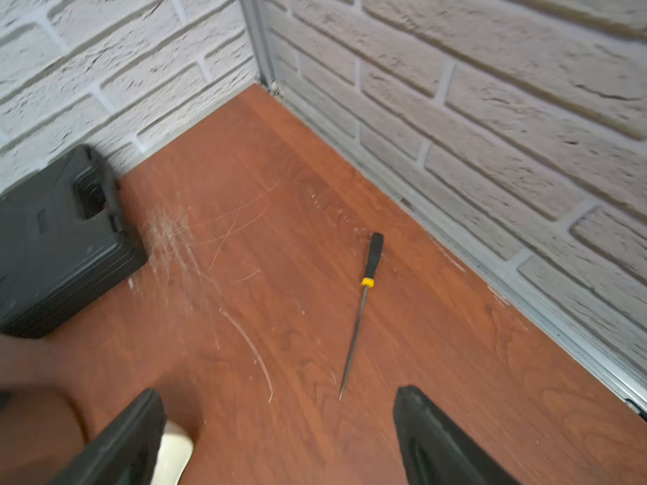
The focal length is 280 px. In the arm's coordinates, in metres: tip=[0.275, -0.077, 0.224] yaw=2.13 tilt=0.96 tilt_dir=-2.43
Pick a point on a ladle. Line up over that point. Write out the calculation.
Ladle: at (174, 453)
Spot straight below the gripper: (329, 404)
Error right in the image ≈ -0.146 m
Error up in the image ≈ -0.039 m
Image right, in the arm's axes = (cos(yaw), sin(yaw)) = (cos(2.13), sin(2.13)) = (-0.531, 0.848)
Image up, in the arm's axes = (-sin(yaw), cos(yaw)) = (-0.848, -0.531)
Move = error right × image right + error up × image up = -0.146 × (-0.531, 0.848) + (-0.039) × (-0.848, -0.531) = (0.111, -0.103) m
Target = tip + move = (0.275, -0.077) + (0.111, -0.103) = (0.386, -0.180) m
Length of the move = √(0.111² + (-0.103)²) = 0.151 m
Already lined up (within 0.02 m)? 0.151 ≥ 0.02, so no
